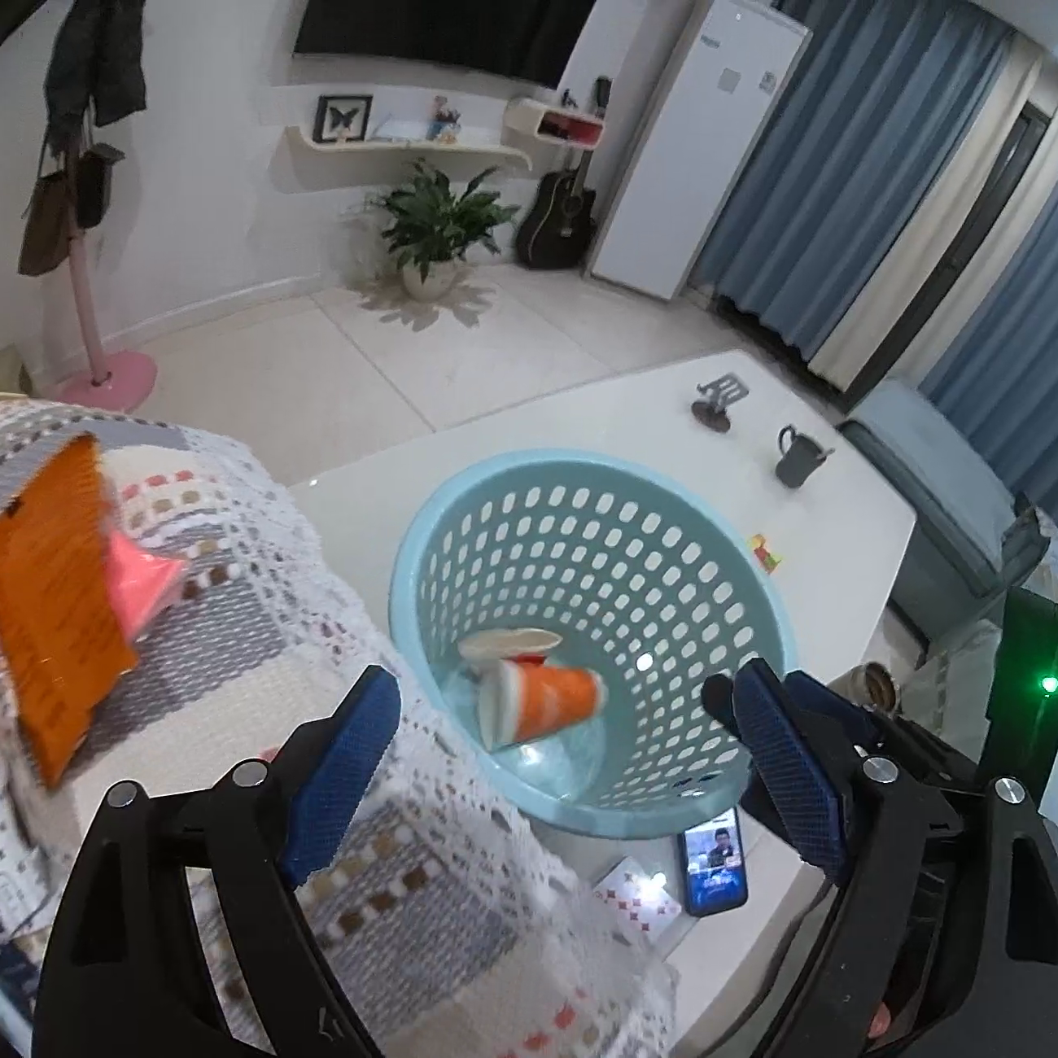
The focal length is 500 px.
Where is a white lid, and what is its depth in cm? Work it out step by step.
Pixel: (509, 643)
Opposite edges: (459, 651), (559, 635)
Size in pixels = sqrt((559 - 459)^2 + (651 - 635)^2) = 101 px
Actual size ≈ 9.5 cm
Distance from the camera = focal length * actual size / size in pixels = 500 * 9.5 / 101 = 47.0 cm
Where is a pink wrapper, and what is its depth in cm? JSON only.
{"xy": [150, 574], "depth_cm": 11.5}
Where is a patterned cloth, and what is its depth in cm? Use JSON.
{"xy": [260, 586], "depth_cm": 14.7}
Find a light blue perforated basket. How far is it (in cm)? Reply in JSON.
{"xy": [423, 553], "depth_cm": 26.7}
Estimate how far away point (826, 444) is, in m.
1.11
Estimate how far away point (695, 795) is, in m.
0.24
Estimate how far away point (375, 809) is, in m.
0.12
